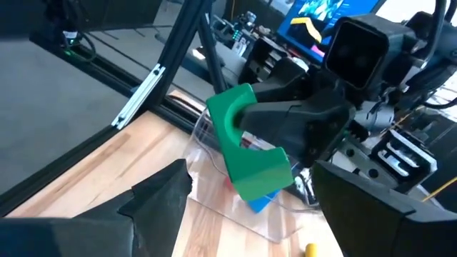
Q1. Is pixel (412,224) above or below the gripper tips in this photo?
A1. below

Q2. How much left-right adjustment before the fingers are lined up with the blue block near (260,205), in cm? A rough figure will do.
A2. right: 4

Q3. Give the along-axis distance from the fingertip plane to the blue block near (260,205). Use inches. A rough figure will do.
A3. 11

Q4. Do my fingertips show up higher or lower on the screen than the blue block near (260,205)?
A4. higher

